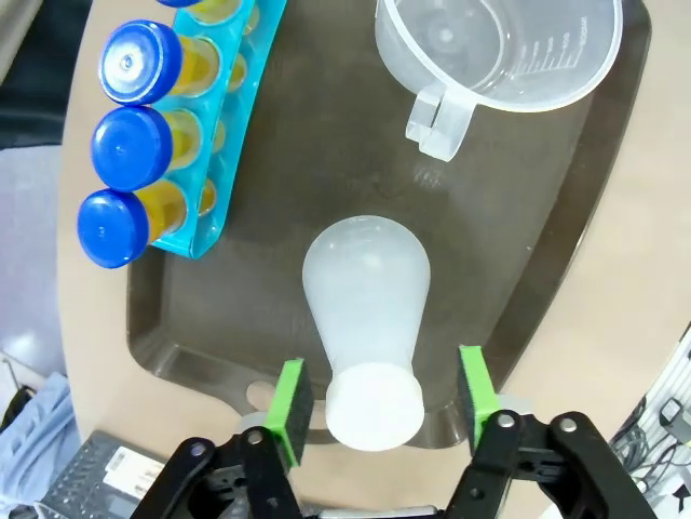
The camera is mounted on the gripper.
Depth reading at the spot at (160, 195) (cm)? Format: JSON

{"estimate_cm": 16.9}

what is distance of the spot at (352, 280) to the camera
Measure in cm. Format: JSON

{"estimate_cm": 19.0}

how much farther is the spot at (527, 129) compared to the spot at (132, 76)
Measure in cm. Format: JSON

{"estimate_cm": 11.1}

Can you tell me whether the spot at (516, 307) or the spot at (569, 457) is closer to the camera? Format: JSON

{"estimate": "spot at (569, 457)"}

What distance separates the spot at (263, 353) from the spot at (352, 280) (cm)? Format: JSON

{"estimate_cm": 14.2}

